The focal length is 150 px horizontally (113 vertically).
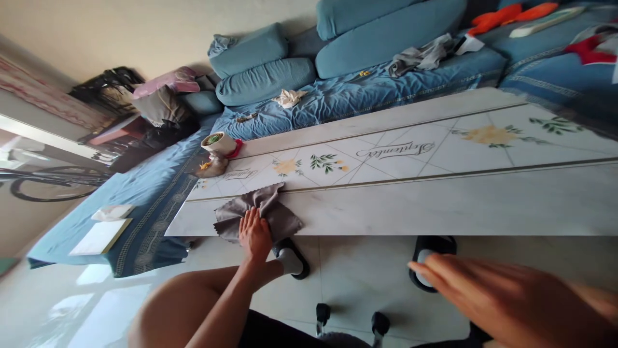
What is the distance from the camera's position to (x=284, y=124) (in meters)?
1.004

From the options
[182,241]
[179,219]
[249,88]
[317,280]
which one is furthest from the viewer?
[249,88]

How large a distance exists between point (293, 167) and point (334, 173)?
158mm

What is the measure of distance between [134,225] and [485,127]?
1497mm

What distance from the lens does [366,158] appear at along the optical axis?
483mm

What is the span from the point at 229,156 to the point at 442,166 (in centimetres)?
79.8

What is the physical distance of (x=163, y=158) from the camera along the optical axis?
1.210 m

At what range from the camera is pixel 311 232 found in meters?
0.386

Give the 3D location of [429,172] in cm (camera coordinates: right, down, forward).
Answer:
(33.6, -0.1, 39.6)

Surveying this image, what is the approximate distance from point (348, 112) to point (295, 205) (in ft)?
2.702

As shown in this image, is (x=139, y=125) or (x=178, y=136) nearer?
(x=178, y=136)

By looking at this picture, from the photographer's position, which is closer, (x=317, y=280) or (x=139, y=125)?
(x=317, y=280)

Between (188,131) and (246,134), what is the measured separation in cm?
75.7

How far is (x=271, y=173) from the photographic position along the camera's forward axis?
58.2 centimetres

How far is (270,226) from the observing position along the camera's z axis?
1.376 ft

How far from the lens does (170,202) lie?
35.02 inches

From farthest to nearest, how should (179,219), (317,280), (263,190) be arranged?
(317,280)
(179,219)
(263,190)

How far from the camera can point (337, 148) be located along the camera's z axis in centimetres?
55.2

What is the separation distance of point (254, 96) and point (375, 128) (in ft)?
3.830

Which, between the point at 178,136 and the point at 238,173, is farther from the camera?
the point at 178,136

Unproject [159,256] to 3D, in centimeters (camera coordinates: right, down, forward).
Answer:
(-75.4, 58.5, 79.6)

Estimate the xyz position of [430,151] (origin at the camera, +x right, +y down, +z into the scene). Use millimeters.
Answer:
(367, -80, 430)

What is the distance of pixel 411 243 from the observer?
633 millimetres
